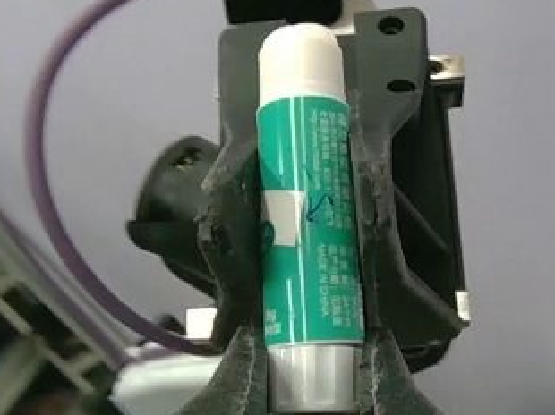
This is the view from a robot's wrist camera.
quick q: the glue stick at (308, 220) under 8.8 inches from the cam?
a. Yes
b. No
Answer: a
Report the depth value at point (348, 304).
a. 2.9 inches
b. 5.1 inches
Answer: b
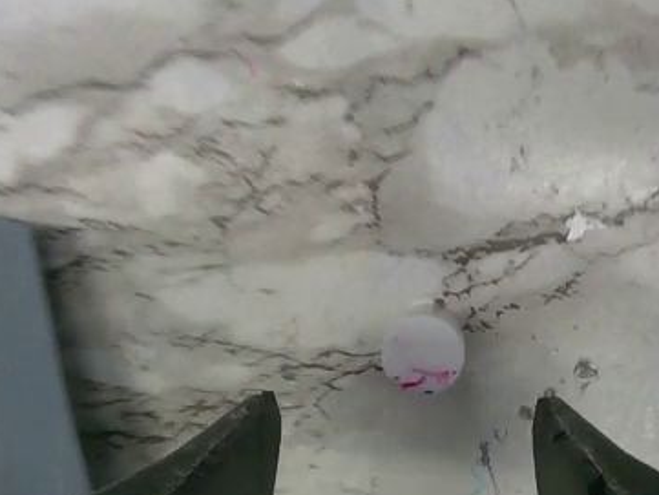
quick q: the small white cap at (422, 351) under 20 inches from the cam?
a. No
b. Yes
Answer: b
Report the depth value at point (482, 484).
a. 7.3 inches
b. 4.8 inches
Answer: a
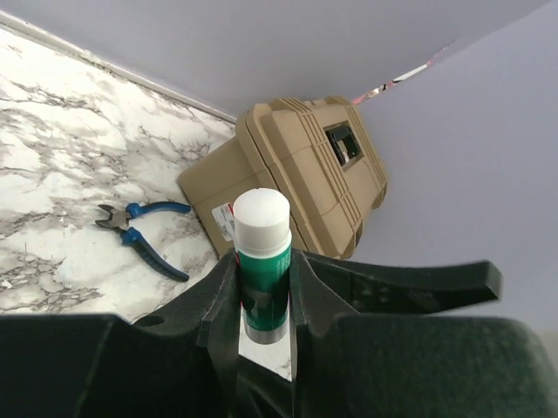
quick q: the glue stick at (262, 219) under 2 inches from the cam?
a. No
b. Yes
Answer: a
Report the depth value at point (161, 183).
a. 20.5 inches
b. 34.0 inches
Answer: a
